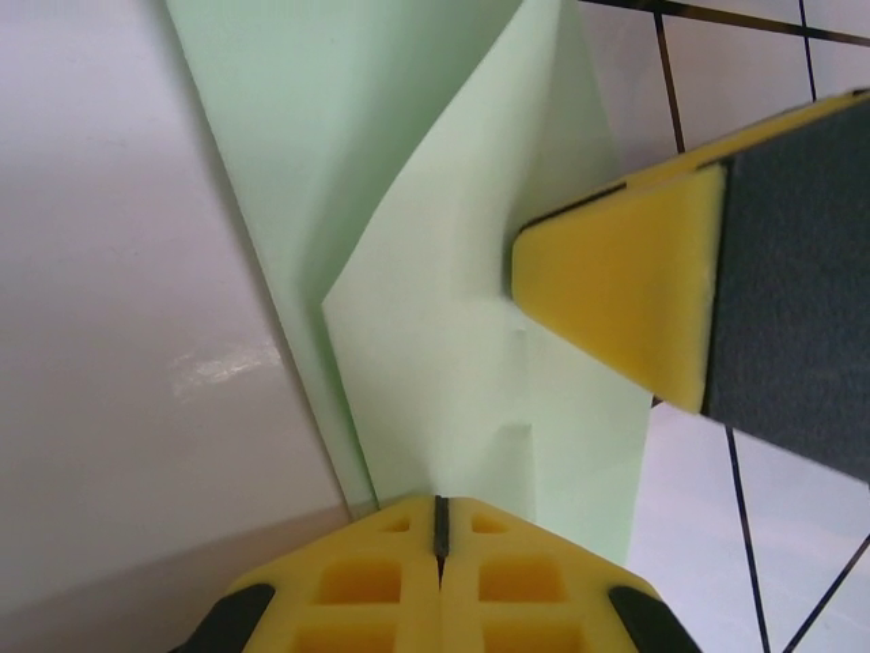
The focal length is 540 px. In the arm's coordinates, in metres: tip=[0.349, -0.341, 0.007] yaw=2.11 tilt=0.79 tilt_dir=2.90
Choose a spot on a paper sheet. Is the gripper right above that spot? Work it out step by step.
Paper sheet: at (472, 402)
Going straight down, the gripper lands at: (429, 520)
Error right in the image: about 0.010 m
Error up in the image: about 0.021 m
Image right, in the arm's axes = (cos(yaw), sin(yaw)) = (cos(2.11), sin(2.11)) = (-0.513, 0.858)
Image up, in the arm's axes = (-sin(yaw), cos(yaw)) = (-0.858, -0.513)
Move = error right * image right + error up * image up = 0.010 * (-0.513, 0.858) + 0.021 * (-0.858, -0.513) = (-0.023, -0.002) m
Goal = tip + move = (0.349, -0.341) + (-0.023, -0.002) = (0.326, -0.343) m
Distance to move = sqrt((-0.023)^2 + (-0.002)^2) = 0.023 m
Lined up (within 0.02 m)? 0.023 >= 0.02, so no
